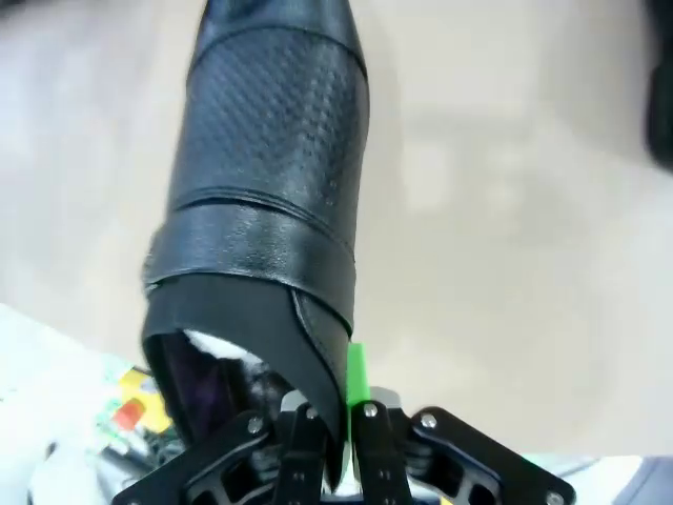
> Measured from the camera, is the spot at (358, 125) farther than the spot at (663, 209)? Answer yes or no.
no
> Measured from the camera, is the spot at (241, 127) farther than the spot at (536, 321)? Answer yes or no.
no
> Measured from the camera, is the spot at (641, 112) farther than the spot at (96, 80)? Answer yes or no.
no
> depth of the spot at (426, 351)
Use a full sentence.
The picture puts the spot at (426, 351) at a depth of 28.0 cm.
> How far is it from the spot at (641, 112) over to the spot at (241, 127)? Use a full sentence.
Measured in 3D, the distance from the spot at (641, 112) to the spot at (241, 127) is 26.9 cm.
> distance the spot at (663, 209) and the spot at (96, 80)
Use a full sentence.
The actual distance between the spot at (663, 209) and the spot at (96, 80) is close to 47.8 cm.
